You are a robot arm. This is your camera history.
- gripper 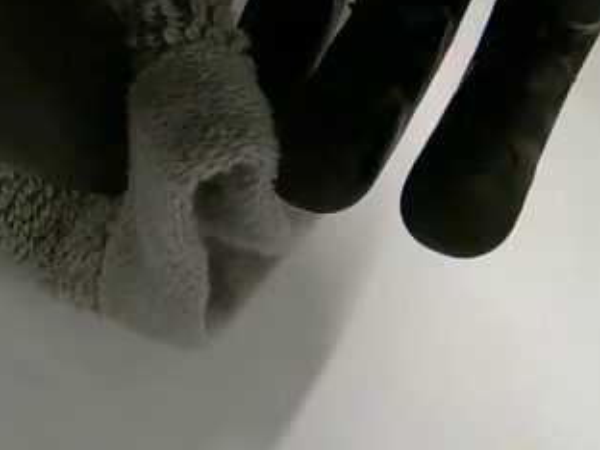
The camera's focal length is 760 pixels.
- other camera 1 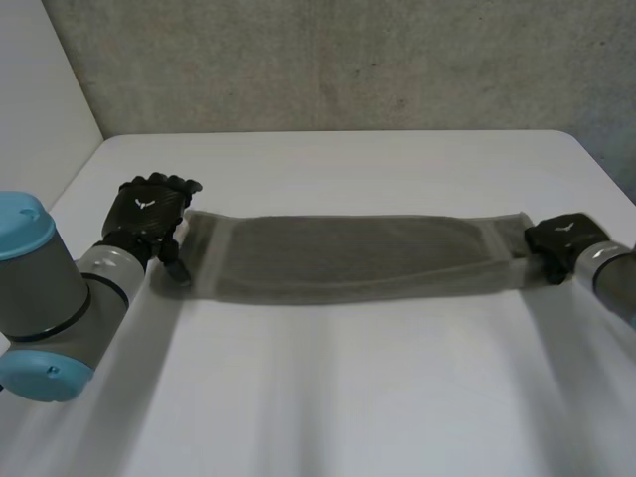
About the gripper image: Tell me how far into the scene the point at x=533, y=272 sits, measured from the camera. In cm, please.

26.6 centimetres

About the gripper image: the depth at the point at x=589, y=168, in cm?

37.0 centimetres

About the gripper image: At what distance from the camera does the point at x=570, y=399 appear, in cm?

24.3 centimetres

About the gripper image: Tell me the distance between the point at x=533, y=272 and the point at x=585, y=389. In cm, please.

4.2 centimetres

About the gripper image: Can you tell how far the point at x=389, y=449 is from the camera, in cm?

18.4 centimetres

